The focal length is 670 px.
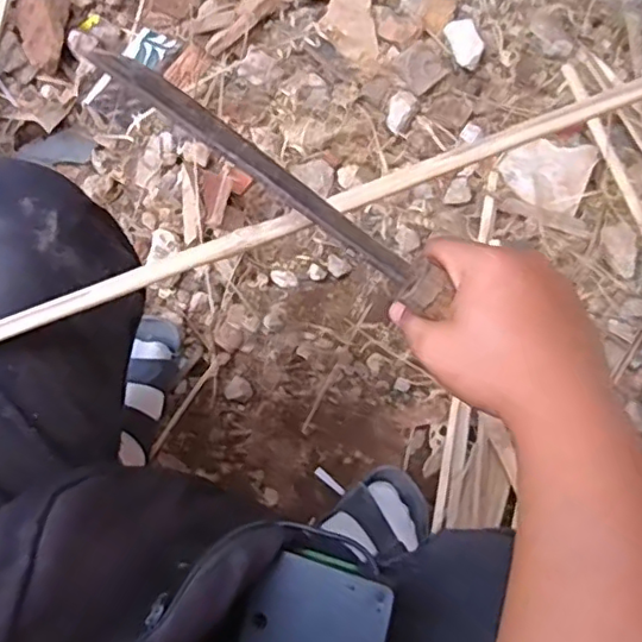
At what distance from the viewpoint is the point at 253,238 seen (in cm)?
39.0

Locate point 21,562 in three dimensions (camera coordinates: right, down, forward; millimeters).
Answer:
(-142, 115, 311)

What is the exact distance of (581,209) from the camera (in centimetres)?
86.6

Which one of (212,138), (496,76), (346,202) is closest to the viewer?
(212,138)

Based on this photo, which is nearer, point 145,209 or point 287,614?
point 287,614

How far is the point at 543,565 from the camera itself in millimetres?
316

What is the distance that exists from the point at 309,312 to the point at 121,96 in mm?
358

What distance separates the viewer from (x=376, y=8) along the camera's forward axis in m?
0.843

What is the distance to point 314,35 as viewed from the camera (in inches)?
32.77

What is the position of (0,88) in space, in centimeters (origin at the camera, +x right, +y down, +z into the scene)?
(-40.6, -29.5, 80.8)

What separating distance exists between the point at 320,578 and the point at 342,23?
2.296 ft

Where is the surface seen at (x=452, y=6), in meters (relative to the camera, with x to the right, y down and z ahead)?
(0.167, -0.406, 0.870)

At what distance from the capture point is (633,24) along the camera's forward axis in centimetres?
90.9

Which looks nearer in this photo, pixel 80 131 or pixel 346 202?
pixel 346 202

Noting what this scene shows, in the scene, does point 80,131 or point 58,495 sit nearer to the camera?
point 58,495

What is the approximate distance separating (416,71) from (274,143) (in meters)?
0.200

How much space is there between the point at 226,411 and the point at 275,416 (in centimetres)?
5.8

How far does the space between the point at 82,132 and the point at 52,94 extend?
0.191ft

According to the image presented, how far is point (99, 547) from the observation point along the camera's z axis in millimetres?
344

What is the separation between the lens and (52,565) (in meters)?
0.316

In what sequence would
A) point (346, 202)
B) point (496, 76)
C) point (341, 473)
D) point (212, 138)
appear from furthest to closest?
point (496, 76) → point (341, 473) → point (346, 202) → point (212, 138)

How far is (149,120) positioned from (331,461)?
0.480 metres

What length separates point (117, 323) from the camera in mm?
437
